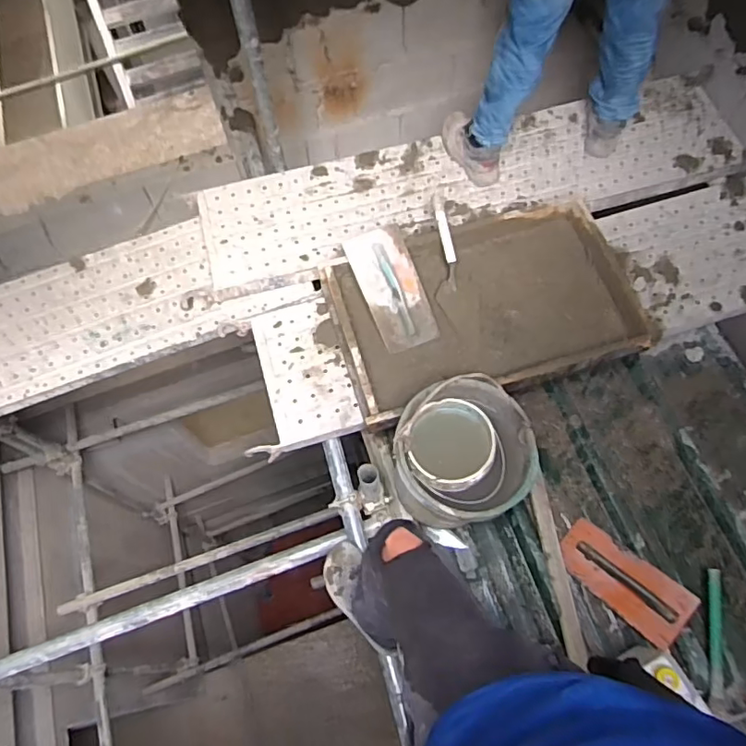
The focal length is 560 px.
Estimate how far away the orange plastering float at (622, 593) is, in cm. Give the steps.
Edge pixels: (560, 542), (684, 628)
Actual span ~ 36.1 cm
Span in pixels = sqrt((684 - 560)**2 + (628 - 542)**2) = 151 px
Distance = focal length * actual span / span in pixels = 560 * 36.1 / 151 = 133.9 cm
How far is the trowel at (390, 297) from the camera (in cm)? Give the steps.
Edge pixels: (368, 232), (415, 347)
Actual span ~ 32.8 cm
Span in pixels = sqrt((415 - 368)**2 + (347 - 232)**2) = 124 px
Distance = focal length * actual span / span in pixels = 560 * 32.8 / 124 = 148.1 cm
